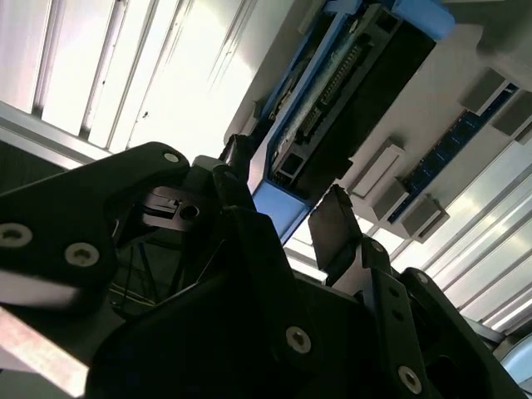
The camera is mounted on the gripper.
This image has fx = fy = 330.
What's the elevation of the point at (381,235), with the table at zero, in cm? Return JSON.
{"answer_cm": 0}
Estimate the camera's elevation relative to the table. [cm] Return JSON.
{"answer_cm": 27}
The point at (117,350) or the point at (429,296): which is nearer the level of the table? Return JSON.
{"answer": "point at (429,296)"}
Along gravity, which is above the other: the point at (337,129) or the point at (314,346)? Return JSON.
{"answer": "point at (314,346)"}
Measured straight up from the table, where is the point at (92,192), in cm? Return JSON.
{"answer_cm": 20}
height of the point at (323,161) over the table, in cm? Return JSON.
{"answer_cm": 16}
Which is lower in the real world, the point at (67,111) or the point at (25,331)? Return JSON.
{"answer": "point at (67,111)"}
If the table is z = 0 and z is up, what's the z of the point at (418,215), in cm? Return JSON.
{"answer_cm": 2}
